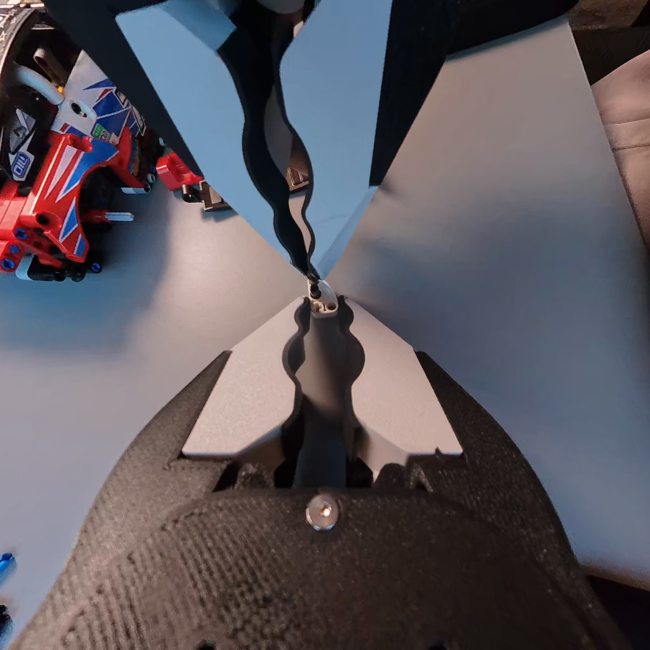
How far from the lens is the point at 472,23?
0.645 ft

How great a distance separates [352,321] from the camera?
0.112 meters

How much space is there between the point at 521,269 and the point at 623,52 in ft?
1.033

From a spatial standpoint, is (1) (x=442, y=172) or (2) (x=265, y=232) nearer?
(2) (x=265, y=232)

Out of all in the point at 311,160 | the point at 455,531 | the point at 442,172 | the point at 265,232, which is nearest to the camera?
the point at 455,531

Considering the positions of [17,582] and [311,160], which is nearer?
[311,160]

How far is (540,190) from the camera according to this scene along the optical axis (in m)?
0.170

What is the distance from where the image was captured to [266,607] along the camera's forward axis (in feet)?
0.130

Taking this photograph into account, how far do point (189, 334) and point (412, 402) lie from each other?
0.133m

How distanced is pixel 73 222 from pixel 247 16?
5.05 inches

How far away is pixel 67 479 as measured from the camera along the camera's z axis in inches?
5.50

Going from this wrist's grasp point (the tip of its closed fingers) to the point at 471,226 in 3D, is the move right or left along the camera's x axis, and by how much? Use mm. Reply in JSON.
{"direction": "right", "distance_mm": 90}

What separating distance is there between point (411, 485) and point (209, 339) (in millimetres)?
131

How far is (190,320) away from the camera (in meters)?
0.161

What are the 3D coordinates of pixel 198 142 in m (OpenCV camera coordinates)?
(-0.039, -0.056, 0.084)

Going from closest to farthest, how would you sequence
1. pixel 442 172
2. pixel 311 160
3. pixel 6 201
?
pixel 311 160
pixel 6 201
pixel 442 172

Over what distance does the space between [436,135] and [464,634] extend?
236 millimetres

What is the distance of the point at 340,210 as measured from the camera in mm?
96

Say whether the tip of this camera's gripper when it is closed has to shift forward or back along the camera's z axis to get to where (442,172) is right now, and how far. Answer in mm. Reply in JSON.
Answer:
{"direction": "forward", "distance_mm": 26}

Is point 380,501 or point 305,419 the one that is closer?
point 380,501

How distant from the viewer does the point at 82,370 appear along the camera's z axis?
0.511ft

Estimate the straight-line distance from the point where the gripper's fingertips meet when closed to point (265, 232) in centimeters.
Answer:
5.3

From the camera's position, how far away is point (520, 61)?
20.0cm

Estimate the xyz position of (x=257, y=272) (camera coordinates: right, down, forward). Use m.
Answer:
(-0.041, -0.032, 0.167)

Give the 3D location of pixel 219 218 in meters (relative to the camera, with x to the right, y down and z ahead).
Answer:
(-0.069, -0.070, 0.180)

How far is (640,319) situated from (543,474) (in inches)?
3.90

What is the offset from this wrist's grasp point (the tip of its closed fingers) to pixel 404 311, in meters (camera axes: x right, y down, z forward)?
(0.045, 0.007, 0.002)
